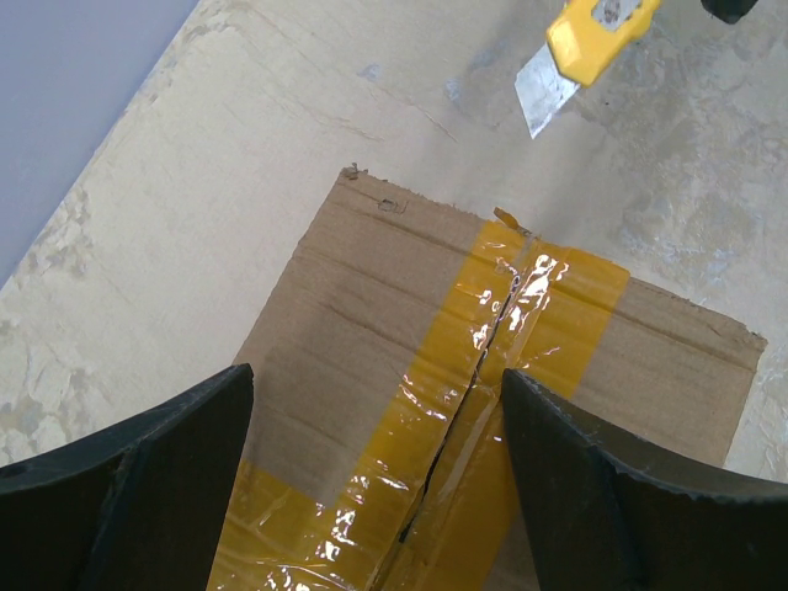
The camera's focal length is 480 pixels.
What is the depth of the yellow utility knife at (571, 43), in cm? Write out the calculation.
True size ≈ 2.2 cm
Opposite edges: (552, 24), (601, 73)
Size in pixels = √((601 − 552)² + (73 − 24)²) = 69 px
Depth = focal length × true size / size in pixels = 480 × 2.2 / 69 = 15.3 cm
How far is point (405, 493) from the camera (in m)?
0.146
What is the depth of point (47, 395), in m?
0.359
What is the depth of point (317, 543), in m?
0.146
